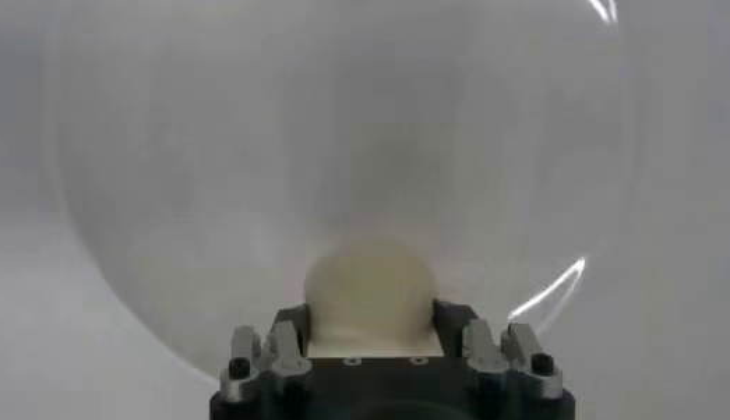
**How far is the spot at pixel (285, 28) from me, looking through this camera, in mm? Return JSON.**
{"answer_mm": 241}

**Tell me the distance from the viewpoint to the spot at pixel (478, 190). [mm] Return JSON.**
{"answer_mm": 279}

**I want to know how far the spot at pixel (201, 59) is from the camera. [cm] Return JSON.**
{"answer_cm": 23}

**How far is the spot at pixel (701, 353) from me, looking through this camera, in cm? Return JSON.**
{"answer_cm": 35}

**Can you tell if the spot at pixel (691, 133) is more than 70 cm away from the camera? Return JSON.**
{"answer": false}

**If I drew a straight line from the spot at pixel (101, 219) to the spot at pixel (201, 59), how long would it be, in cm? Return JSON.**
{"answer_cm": 10}

